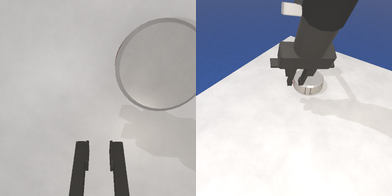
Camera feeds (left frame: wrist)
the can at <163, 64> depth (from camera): 6in
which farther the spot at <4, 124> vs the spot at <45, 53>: The spot at <4, 124>
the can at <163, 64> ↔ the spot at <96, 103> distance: 3in
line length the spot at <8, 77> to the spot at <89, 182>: 7in
